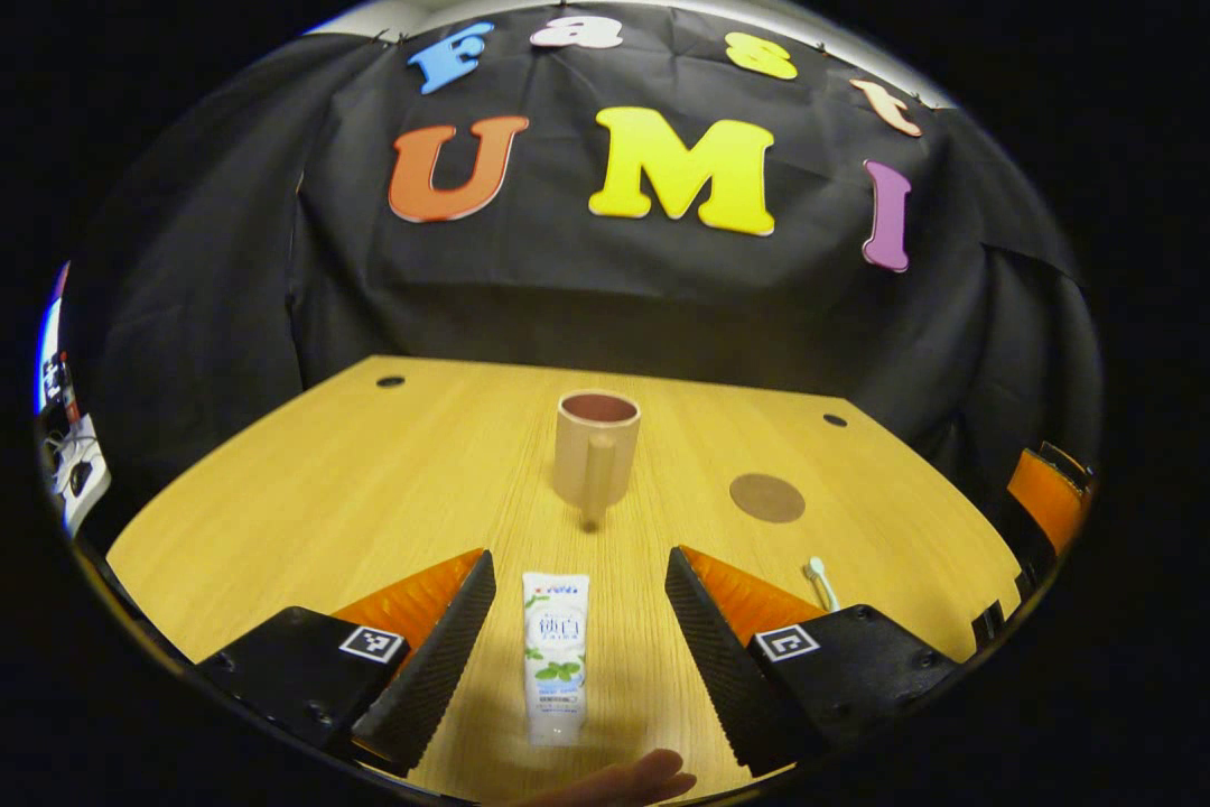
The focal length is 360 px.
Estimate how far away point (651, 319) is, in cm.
61.7
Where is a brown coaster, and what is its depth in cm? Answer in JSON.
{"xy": [768, 497], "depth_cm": 33.6}
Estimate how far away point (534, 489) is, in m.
0.337
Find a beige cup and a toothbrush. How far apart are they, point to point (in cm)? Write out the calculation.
Beige cup: pixel (595, 448), depth ≈ 26.9 cm
Toothbrush: pixel (819, 574), depth ≈ 21.9 cm
Offset across the image ≈ 22.1 cm
Depth offset = 26.9 - 21.9 = 5.0 cm
Total distance = √(offset across the image² + depth offset²) = √(22.1² + 5.0²) = 22.7 cm
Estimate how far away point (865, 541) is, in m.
0.257
